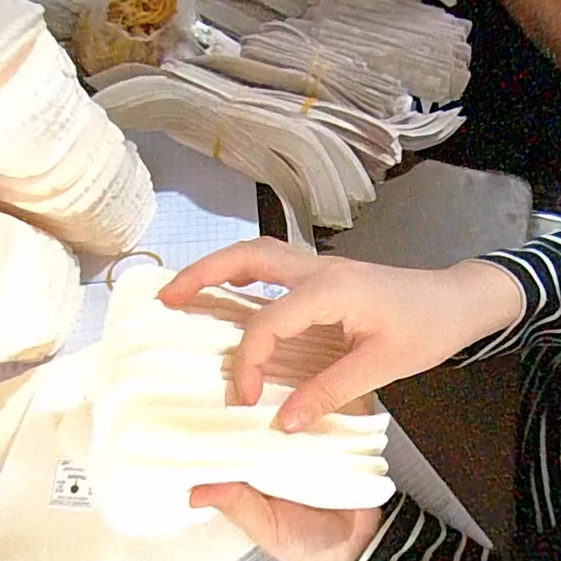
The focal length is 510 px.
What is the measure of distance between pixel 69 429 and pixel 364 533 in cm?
19.6

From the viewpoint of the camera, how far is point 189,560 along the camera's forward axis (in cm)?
32.0

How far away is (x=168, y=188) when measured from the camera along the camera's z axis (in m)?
0.45

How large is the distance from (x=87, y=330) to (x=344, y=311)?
0.23 metres

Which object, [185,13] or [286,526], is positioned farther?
[185,13]

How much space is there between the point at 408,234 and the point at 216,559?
0.976 feet

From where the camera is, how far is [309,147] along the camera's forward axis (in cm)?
40.7

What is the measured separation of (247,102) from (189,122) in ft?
0.17

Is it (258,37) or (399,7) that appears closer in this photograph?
(258,37)

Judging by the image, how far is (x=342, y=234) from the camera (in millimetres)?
441

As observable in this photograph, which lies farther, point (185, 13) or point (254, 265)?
point (185, 13)

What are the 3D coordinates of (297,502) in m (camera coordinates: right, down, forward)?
(0.009, 0.125, 0.288)

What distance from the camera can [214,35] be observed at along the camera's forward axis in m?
0.48

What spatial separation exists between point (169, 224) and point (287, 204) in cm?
10.1

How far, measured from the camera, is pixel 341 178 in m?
0.41

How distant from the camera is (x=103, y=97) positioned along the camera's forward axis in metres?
0.41

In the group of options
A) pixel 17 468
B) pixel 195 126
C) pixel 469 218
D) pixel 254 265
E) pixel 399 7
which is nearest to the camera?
pixel 254 265

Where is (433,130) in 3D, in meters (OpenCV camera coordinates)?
(0.135, -0.133, 0.453)

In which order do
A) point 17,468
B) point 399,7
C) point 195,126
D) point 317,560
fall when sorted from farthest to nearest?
point 399,7 > point 195,126 > point 17,468 > point 317,560

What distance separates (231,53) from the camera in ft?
1.58

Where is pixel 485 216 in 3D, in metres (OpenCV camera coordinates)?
(0.184, -0.058, 0.459)

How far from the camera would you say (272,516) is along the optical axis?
0.28 m

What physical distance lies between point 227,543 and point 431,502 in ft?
0.46
